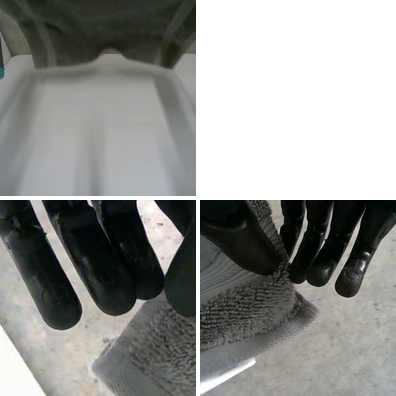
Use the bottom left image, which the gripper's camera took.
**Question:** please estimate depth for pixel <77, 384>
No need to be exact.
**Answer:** ~64 centimeters.

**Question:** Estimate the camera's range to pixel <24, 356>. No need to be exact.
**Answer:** ~72 centimeters.

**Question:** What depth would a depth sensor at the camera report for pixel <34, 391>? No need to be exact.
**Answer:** ~65 centimeters.

